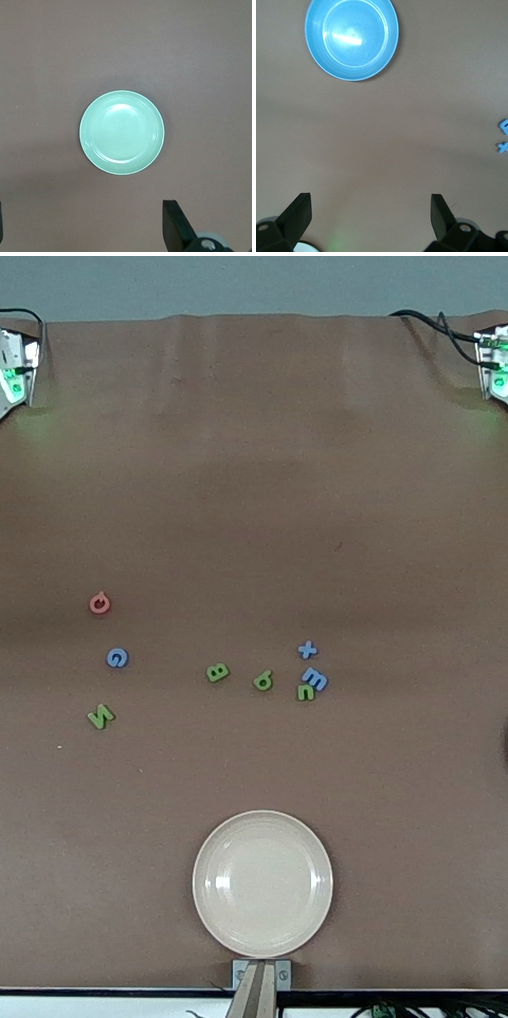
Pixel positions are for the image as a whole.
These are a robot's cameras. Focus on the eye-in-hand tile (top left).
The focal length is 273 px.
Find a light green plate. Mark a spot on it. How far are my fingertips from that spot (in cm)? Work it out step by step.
Where the fingertips would meet: pixel (82, 205), depth ≈ 16.4 cm
Light green plate: pixel (122, 132), depth ≈ 65.5 cm
Ahead = object depth - fingertip depth = 65.5 - 16.4 = 49.1 cm
Right of the fingertips ≈ 6.3 cm
Down from the fingertips ≈ 0.3 cm
Straight-line distance = sqrt(ahead^2 + right^2 + down^2) = sqrt(49.1^2 + 6.3^2 + 0.3^2) = 49.5 cm
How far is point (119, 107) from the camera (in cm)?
65.4
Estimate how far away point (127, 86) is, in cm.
65.9
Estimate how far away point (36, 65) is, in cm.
66.3
